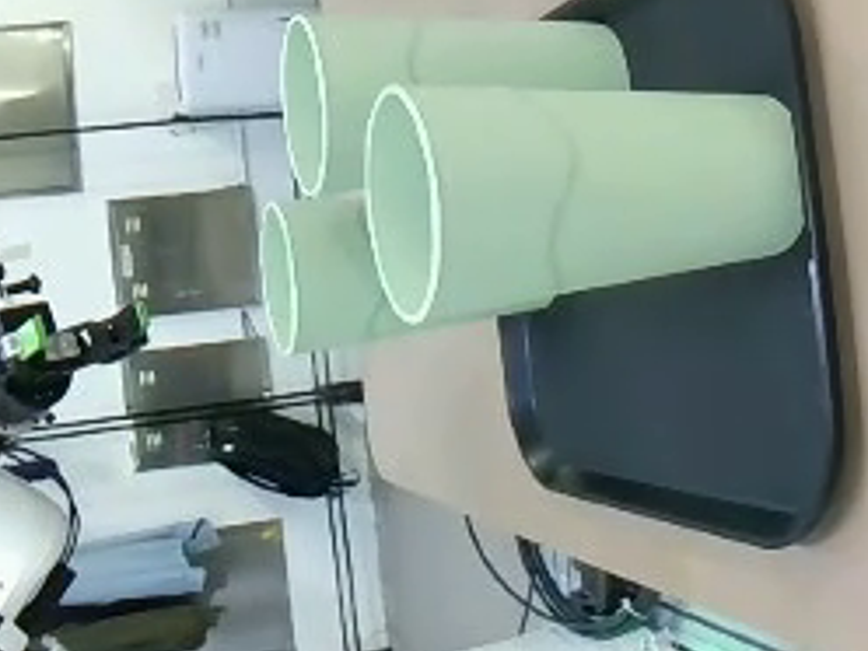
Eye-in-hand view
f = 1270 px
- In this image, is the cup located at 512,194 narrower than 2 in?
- No
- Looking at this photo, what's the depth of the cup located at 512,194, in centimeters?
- Approx. 42.8 cm
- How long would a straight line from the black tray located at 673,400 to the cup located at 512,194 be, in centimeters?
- Approx. 21.8 cm
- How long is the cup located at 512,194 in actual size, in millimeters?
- Approx. 170 mm
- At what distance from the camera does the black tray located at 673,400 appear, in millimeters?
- Approx. 609 mm
